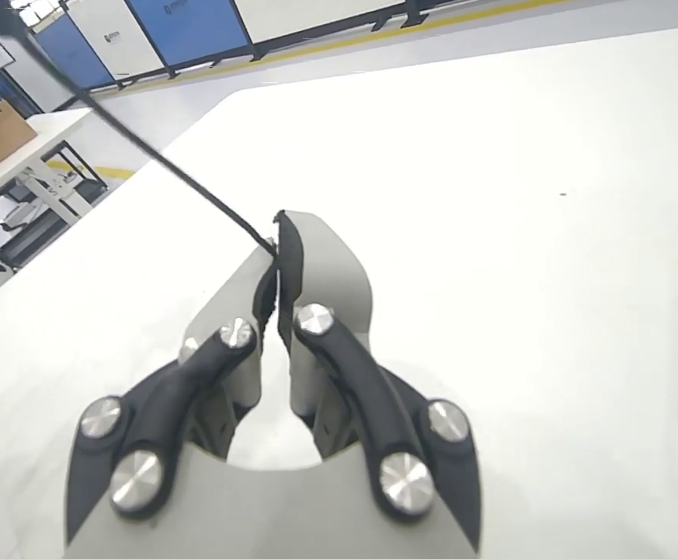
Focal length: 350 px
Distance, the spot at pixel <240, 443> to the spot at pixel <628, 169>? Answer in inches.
12.1 inches

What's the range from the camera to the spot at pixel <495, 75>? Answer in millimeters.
353 millimeters

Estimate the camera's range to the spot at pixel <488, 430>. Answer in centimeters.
18.8 centimeters

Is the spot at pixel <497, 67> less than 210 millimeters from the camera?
nope

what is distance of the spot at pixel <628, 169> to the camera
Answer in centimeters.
24.5 centimeters

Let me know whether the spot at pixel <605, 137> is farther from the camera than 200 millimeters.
yep

